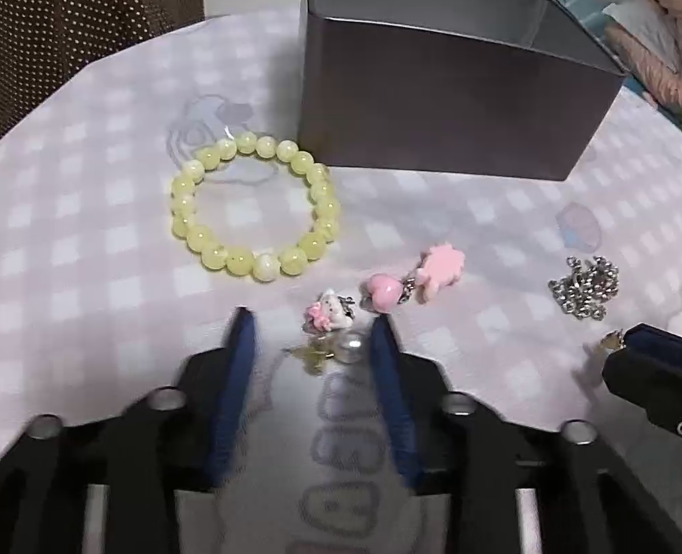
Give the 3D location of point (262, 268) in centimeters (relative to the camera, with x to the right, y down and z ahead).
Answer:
(-2.6, -0.3, 13.7)

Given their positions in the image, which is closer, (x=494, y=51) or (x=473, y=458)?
(x=473, y=458)

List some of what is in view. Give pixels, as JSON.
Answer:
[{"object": "yellow bead bracelet", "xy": [255, 205]}]

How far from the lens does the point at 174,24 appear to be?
1.972ft

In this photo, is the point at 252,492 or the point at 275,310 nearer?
the point at 252,492

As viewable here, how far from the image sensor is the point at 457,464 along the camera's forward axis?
0.071 m

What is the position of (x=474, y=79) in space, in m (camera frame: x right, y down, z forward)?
(0.052, -0.072, 0.138)

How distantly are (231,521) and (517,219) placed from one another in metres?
0.161

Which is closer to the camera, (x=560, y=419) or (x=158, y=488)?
(x=158, y=488)

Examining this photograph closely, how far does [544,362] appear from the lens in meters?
0.138

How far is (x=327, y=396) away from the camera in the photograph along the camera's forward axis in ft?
0.405

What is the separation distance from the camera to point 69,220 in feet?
0.459

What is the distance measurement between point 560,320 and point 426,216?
0.230 ft

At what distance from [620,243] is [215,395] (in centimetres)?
19.5

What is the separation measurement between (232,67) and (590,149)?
0.220 m

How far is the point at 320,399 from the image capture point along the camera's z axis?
0.123 metres

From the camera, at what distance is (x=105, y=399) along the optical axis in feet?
0.362

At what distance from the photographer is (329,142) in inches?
6.38
